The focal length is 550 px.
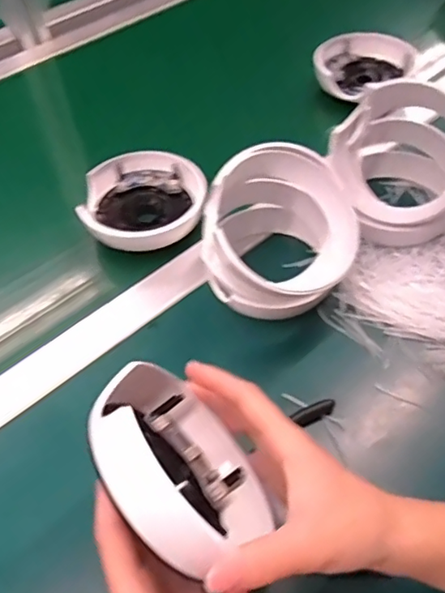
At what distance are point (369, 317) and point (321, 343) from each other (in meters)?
0.048

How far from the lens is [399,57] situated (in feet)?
2.208

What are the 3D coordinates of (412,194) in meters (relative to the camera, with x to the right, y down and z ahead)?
(0.194, -0.104, 0.565)

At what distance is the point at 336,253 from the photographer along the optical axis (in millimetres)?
445

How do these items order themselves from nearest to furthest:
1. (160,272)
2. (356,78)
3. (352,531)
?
(352,531)
(160,272)
(356,78)

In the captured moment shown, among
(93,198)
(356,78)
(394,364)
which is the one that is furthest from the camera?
(356,78)

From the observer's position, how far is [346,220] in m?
0.440

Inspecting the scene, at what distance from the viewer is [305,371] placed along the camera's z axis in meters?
0.441

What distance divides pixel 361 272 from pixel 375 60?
346mm

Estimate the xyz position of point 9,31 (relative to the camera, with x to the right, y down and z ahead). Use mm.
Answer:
(-291, -362, 764)

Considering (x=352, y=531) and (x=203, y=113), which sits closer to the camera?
(x=352, y=531)

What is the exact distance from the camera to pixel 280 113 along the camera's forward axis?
1418 mm

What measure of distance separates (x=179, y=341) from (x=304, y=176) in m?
0.170

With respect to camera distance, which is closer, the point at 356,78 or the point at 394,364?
the point at 394,364

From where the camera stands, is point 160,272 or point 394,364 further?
point 160,272

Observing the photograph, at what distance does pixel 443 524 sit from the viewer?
0.277 meters

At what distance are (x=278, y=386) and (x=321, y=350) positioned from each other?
50mm

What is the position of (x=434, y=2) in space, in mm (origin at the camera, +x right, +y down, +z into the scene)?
(385, -536, 1013)

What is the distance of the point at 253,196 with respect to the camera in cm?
51.2

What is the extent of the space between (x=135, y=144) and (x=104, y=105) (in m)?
0.124

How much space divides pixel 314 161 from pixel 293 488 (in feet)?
0.877

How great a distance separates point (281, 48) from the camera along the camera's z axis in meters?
1.278

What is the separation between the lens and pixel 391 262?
1.609 ft
